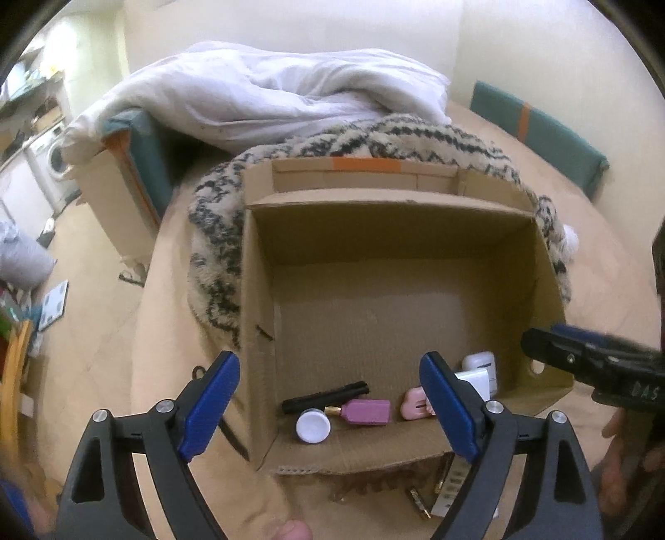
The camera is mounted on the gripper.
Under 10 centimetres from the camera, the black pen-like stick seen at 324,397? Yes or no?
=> no
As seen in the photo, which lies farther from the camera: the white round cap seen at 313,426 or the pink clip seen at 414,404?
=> the pink clip
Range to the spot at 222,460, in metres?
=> 0.185 metres
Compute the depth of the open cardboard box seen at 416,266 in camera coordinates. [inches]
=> 11.3 inches
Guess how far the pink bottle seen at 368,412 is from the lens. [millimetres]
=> 216 millimetres
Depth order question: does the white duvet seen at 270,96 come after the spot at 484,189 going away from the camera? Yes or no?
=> yes
